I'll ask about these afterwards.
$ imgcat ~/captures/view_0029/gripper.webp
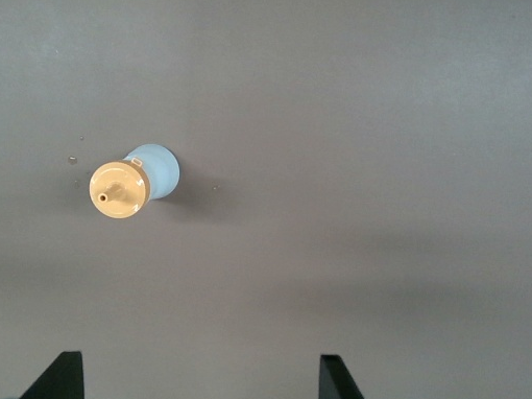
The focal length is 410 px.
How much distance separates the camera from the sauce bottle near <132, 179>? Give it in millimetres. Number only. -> 369
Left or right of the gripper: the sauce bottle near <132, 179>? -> left
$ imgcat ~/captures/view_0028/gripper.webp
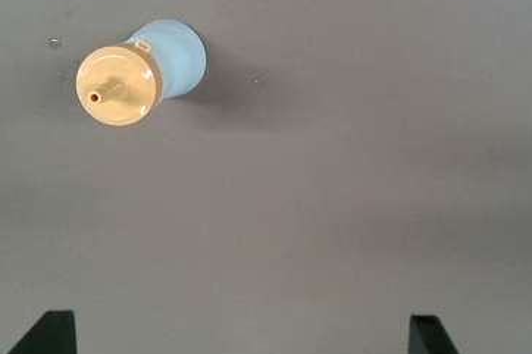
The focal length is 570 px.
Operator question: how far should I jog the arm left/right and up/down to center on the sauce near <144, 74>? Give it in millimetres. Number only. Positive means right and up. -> (-77, +65)
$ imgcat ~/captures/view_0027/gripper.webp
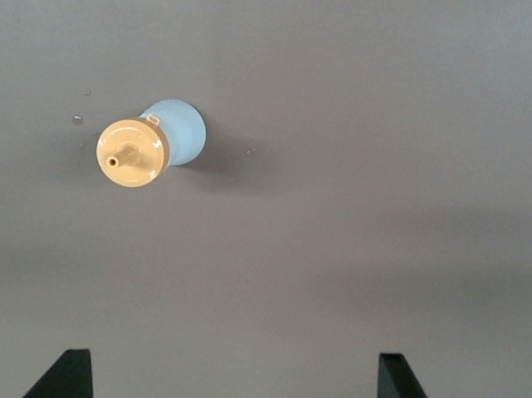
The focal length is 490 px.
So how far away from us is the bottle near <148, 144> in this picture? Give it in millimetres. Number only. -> 374
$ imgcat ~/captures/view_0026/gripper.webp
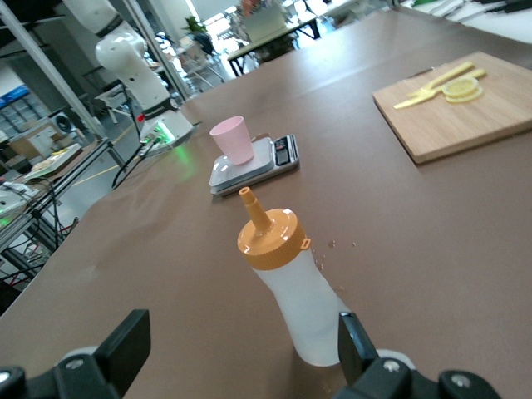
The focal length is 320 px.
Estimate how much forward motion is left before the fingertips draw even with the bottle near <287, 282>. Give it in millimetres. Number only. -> 93
